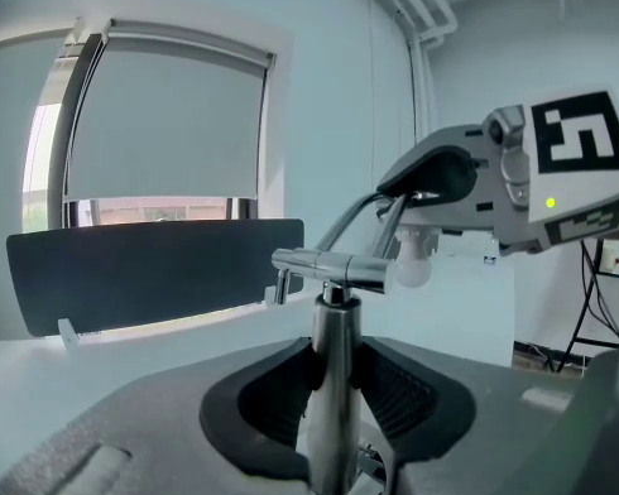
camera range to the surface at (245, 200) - 821mm.
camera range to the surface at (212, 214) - 975mm.
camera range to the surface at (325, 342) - 91mm.
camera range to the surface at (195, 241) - 446mm.
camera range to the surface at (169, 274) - 418mm.
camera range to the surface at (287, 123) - 609mm.
